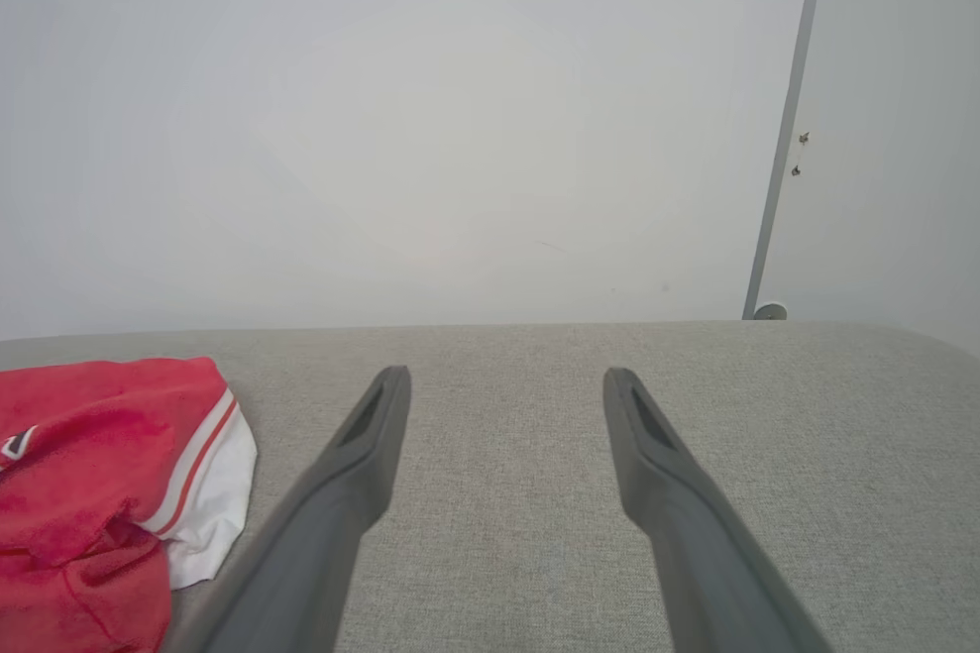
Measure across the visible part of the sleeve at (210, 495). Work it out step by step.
Actual size ≈ 4.5 cm
Endpoints: (172, 472), (244, 516)
Size in the image = √((244 - 172)² + (516 - 472)²) = 84 px
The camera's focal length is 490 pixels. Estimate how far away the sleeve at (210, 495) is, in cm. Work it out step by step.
Depth = focal length · actual size / size in the image = 490 · 4.5 / 84 = 26.2 cm
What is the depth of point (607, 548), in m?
0.246
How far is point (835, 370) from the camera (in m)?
0.367
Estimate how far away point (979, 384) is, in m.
0.348
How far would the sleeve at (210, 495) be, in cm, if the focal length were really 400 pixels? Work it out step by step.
Depth = focal length · actual size / size in the image = 400 · 4.5 / 84 = 21.4 cm
